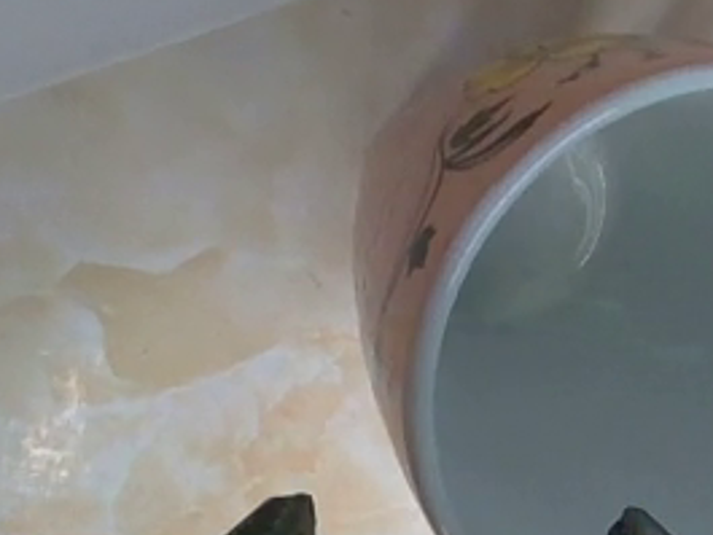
1. What's the distance between point (636, 517) and point (278, 211)? [inches]
4.7
2. What distance is point (668, 275) from the camera at? [inches]
8.6
3. Point (235, 251) — depth? [inches]
9.3
4. Do you think point (636, 517) or point (504, 366) is closer to the camera?
point (636, 517)
5. At what distance from the camera does point (243, 111) appear? [inches]
9.0
6. Work out how far point (278, 211) is from the camera's viewpoint. [inches]
9.3
7. What is the depth value of point (687, 377)? [inches]
8.0
8. Say how far point (504, 366) is from point (687, 377). [inches]
1.4
